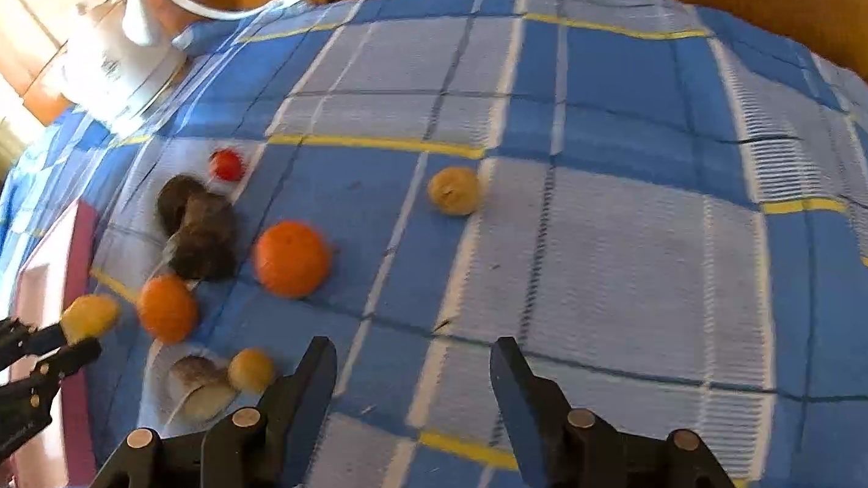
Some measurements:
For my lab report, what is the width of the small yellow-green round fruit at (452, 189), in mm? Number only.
26
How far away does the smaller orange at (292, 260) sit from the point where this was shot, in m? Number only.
0.176
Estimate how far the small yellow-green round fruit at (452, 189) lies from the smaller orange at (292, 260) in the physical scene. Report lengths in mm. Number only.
85
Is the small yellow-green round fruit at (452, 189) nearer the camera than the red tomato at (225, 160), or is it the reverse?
small yellow-green round fruit
